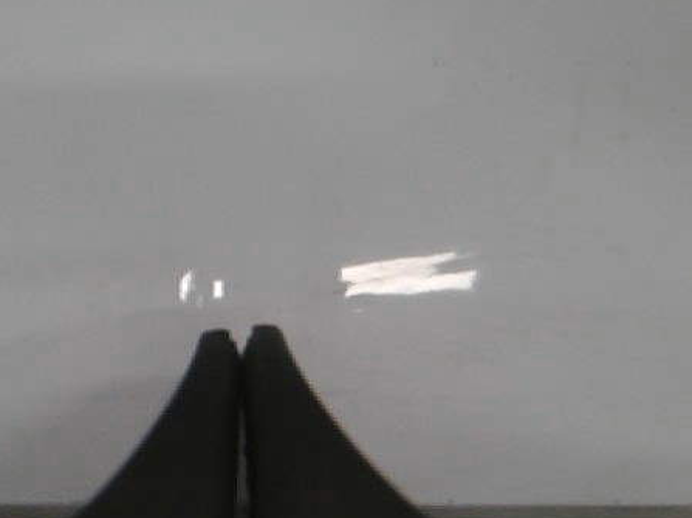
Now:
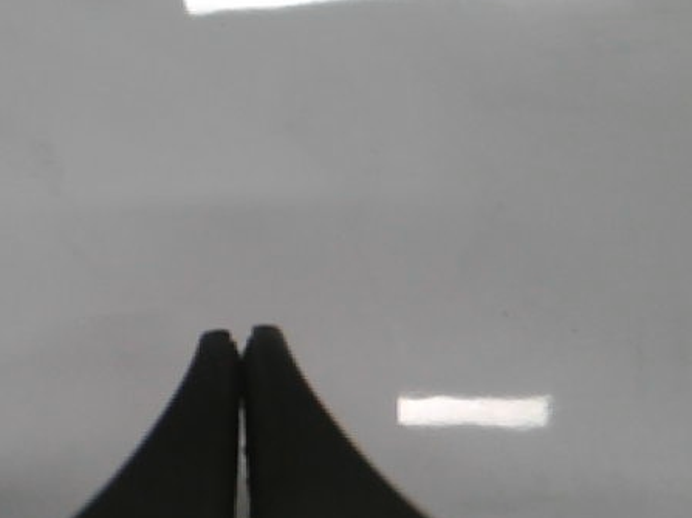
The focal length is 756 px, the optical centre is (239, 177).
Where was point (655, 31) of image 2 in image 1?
out of view
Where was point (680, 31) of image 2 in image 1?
out of view
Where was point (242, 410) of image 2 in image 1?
on the gripper
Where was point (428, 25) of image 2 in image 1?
out of view
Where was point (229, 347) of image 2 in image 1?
on the gripper
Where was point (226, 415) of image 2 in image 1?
on the gripper
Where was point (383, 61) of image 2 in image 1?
out of view
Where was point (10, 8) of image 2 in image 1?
out of view
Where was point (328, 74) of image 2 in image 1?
out of view
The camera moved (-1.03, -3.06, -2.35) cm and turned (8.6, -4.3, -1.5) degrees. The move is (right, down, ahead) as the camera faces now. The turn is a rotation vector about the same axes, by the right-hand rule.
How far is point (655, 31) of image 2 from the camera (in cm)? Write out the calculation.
Match in image 1: out of view, so can't triangulate
Estimated depth ≈ 18.2 cm
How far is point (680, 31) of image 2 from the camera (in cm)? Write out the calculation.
Match in image 1: out of view, so can't triangulate
Estimated depth ≈ 18.1 cm
